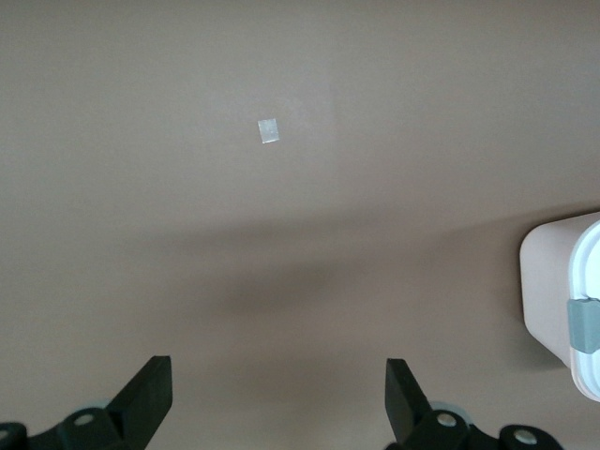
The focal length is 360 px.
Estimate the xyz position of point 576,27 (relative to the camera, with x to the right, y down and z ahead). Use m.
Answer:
(0.375, -0.276, 0.496)

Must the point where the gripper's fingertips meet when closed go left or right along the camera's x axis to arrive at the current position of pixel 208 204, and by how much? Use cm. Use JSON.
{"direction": "left", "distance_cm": 12.0}

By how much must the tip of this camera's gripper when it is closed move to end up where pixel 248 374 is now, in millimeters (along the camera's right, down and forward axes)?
(-74, 164, 399)

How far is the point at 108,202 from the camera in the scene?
492mm

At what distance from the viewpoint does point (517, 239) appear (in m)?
0.554

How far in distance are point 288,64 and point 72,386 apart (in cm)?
56.5

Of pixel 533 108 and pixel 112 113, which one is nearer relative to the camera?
pixel 112 113

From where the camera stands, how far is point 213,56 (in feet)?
1.524

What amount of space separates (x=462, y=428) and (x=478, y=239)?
0.501 metres

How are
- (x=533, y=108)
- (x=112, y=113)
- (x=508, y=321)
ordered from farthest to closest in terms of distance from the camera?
1. (x=508, y=321)
2. (x=533, y=108)
3. (x=112, y=113)

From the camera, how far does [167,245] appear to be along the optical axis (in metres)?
0.511

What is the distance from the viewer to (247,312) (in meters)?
0.542

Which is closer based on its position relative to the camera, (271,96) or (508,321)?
(271,96)

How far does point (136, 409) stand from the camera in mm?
119

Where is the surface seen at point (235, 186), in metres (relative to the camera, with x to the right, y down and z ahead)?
(-0.093, -0.059, 0.501)

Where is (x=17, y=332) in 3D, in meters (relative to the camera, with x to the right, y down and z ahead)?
(-0.412, 0.149, 0.520)

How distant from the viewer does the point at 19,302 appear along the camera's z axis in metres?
0.511

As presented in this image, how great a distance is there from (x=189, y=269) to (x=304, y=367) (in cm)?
23.5

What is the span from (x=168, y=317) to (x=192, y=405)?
15.3 centimetres

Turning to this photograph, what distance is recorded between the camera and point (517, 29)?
0.490 metres

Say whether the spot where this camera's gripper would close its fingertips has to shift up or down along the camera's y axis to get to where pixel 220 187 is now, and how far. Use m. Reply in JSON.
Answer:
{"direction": "up", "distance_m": 0.120}

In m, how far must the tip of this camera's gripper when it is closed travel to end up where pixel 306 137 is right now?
0.381

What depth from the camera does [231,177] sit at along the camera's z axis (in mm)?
498

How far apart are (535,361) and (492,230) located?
250 millimetres

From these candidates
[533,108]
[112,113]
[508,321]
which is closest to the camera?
[112,113]

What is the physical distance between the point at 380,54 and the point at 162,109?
29.6 cm

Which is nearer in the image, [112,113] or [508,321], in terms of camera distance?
[112,113]
